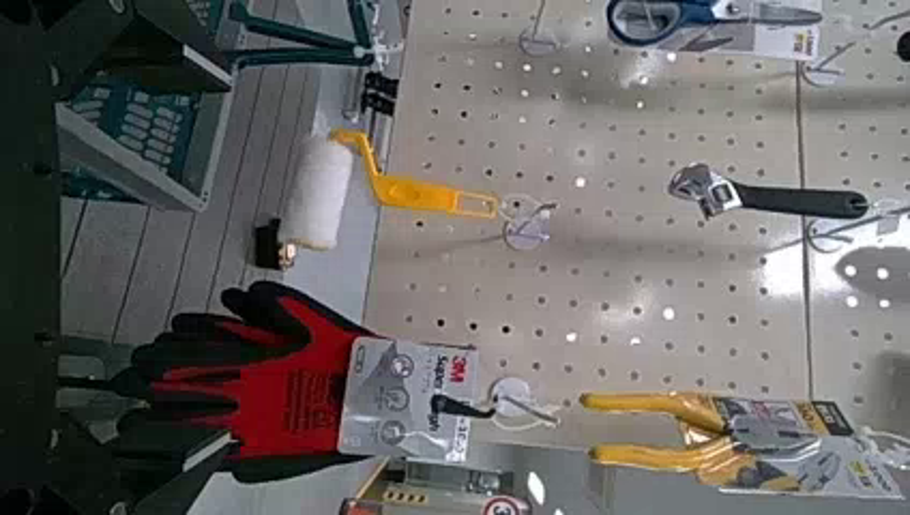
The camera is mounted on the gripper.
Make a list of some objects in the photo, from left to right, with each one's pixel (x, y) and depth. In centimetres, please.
1. red black work glove: [273, 374], 30.5 cm
2. paint roller: [312, 213], 33.5 cm
3. metal pegboard hook: [509, 395], 39.6 cm
4. metal pegboard hook: [526, 228], 42.8 cm
5. metal pegboard hook: [535, 39], 46.7 cm
6. yellow handled pliers: [720, 455], 30.4 cm
7. metal pegboard hook: [820, 74], 46.1 cm
8. metal pegboard hook: [823, 234], 42.7 cm

